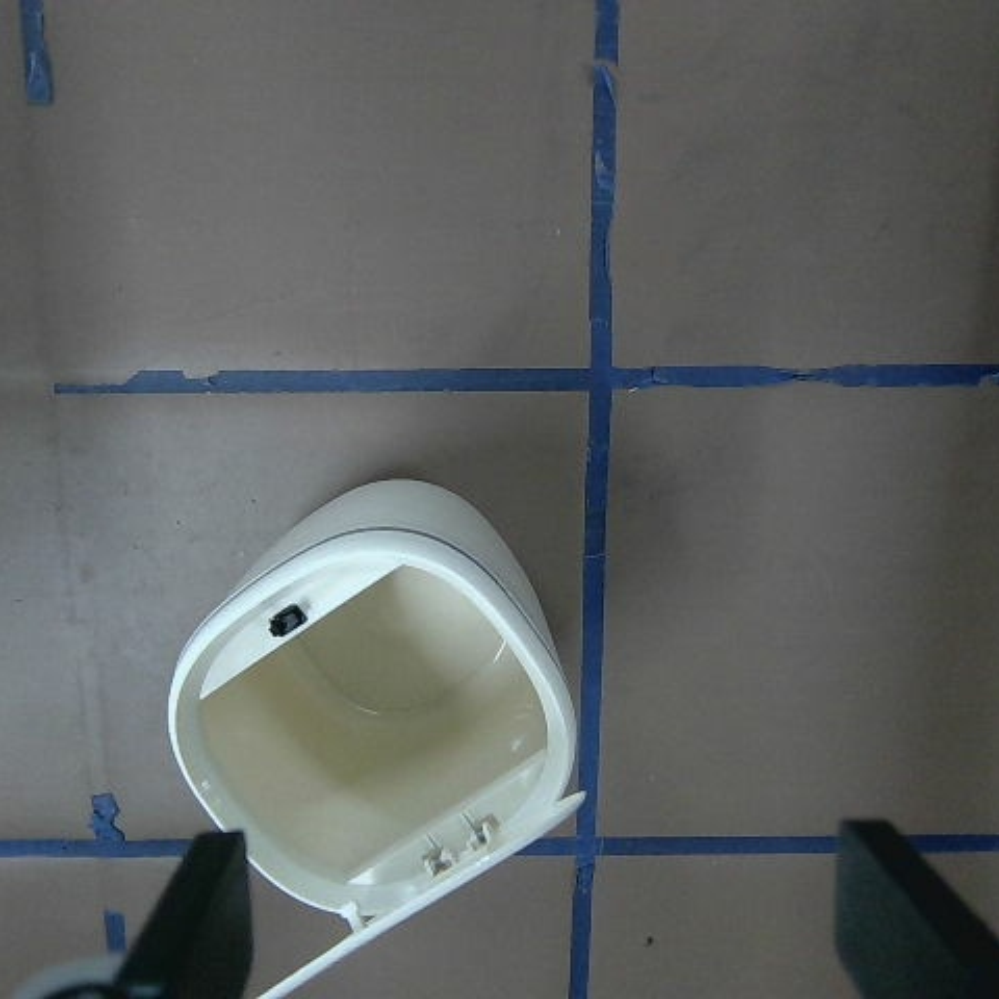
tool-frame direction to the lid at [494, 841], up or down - down
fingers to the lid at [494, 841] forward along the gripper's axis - 0.170 metres
